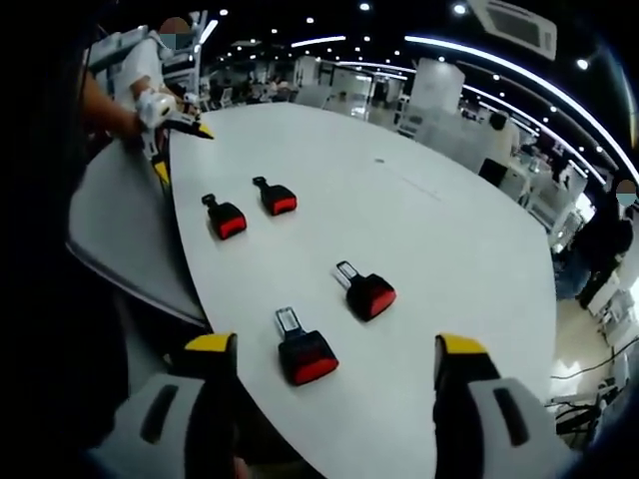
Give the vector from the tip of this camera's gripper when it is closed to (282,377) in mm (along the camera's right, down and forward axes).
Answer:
(-49, 76, 59)

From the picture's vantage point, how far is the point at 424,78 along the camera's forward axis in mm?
3268

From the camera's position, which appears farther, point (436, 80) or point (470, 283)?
point (436, 80)

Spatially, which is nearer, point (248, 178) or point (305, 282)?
point (305, 282)

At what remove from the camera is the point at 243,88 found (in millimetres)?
3902

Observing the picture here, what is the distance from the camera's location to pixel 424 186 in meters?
0.59

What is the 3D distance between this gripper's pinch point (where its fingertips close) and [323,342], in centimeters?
8.3

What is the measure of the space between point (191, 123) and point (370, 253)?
1.446 feet

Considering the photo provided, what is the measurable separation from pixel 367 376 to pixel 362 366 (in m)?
0.01

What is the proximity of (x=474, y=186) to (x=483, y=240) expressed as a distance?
1.549ft

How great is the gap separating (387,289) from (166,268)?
0.29 metres

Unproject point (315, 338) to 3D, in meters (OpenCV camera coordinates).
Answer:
(-0.011, 0.096, 0.202)

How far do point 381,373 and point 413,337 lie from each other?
0.07m

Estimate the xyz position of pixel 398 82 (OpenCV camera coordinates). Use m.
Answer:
(1.716, -3.813, 3.657)

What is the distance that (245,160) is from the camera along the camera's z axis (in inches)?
21.63

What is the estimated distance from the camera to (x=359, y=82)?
4.08 metres

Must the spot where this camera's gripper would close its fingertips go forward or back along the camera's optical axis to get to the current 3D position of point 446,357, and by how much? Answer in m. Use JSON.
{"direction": "back", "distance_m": 0.061}

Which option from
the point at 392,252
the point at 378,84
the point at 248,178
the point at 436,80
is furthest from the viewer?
the point at 378,84

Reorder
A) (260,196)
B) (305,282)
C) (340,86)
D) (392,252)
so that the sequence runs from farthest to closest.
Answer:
1. (340,86)
2. (260,196)
3. (392,252)
4. (305,282)

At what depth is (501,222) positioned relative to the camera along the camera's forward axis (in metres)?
0.54

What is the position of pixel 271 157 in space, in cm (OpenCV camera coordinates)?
(-16.3, -26.2, 58.0)

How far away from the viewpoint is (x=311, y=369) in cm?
17.8

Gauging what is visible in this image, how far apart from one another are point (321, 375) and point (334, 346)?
0.04 meters

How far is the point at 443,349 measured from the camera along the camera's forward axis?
2.79 inches

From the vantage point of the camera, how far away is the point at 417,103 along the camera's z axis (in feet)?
11.96

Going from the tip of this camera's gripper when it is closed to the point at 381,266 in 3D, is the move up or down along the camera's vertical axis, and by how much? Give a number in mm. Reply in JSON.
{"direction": "up", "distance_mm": 27}

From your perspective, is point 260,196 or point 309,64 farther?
point 309,64
